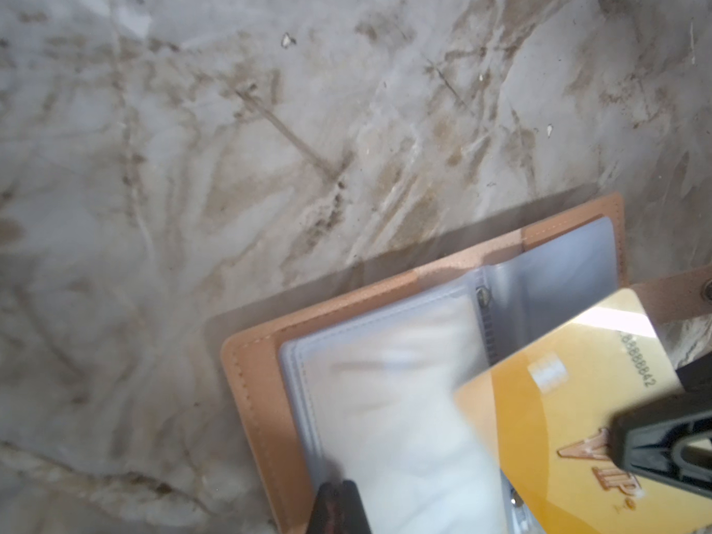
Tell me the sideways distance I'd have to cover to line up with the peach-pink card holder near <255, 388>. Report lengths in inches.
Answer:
0.8 inches to the left.
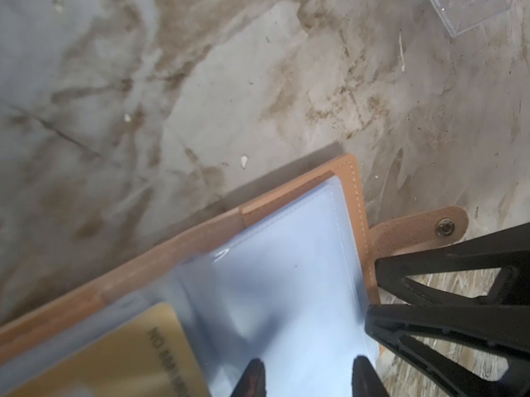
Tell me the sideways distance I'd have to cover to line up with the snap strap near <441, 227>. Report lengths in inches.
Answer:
2.6 inches to the right.
